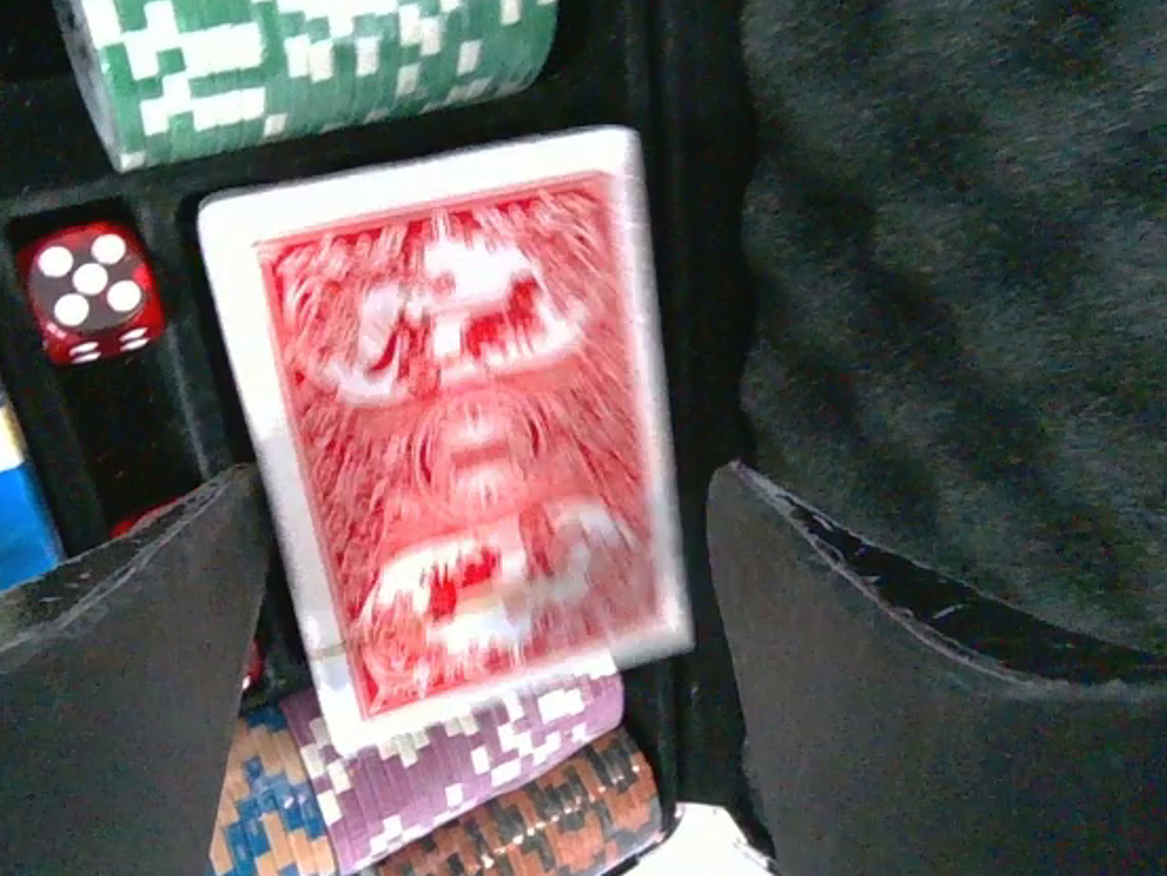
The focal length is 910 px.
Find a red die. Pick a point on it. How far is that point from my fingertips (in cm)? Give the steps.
Where the fingertips would meet: pixel (484, 480), depth ≈ 14.9 cm
Red die: pixel (87, 269), depth ≈ 13.7 cm
Forward = object depth - fingertip depth = 13.7 - 14.9 = -1.2 cm
Right of the fingertips ≈ -6.0 cm
Down from the fingertips ≈ -3.3 cm
Total distance = sqrt(forward^2 + right^2 + down^2) = sqrt((-1.2)^2 + (-6.0)^2 + (-3.3)^2) = 7.0 cm
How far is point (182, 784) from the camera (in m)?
0.106
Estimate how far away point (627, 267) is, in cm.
15.4
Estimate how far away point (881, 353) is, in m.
0.169
